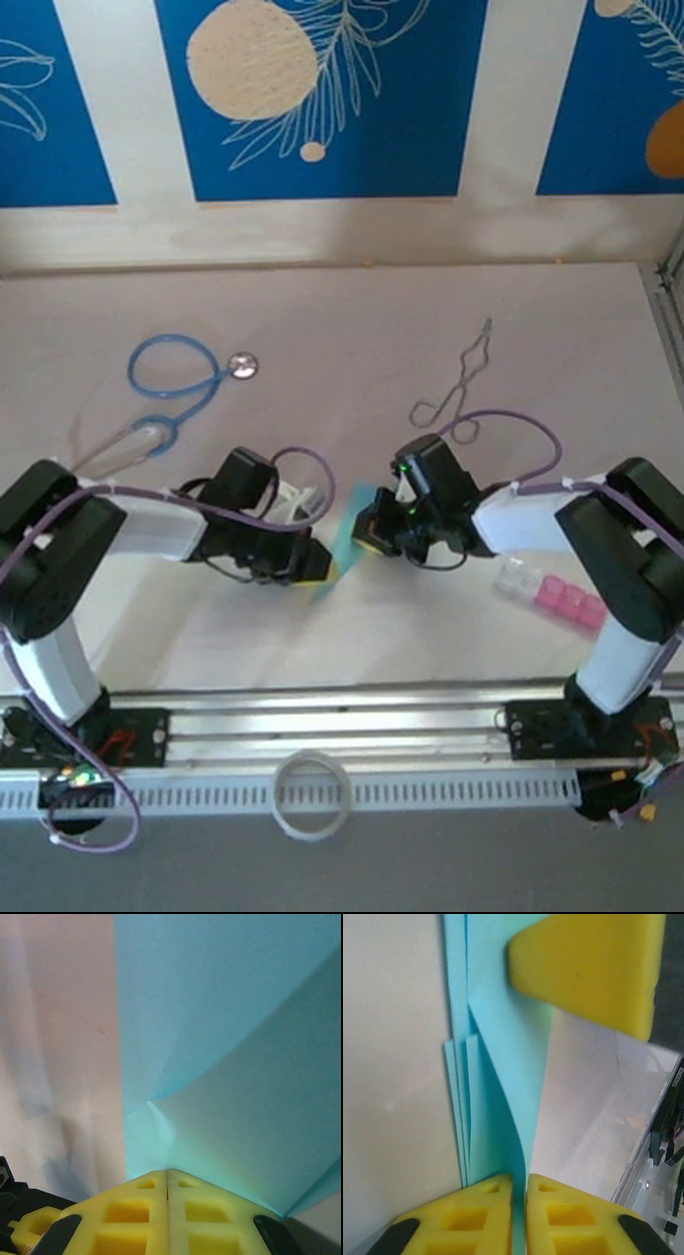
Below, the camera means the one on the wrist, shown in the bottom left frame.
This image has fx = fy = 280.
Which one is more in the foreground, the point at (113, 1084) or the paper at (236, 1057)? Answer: Closer: the paper at (236, 1057)
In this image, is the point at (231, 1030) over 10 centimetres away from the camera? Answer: no
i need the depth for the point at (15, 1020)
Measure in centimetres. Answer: Depth: 15.3 centimetres.
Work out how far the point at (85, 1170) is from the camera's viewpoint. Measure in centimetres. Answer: Roughly 14.8 centimetres from the viewpoint.
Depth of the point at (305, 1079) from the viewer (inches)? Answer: Around 2.1 inches.
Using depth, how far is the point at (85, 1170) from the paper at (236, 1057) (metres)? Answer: Close to 0.117 metres.
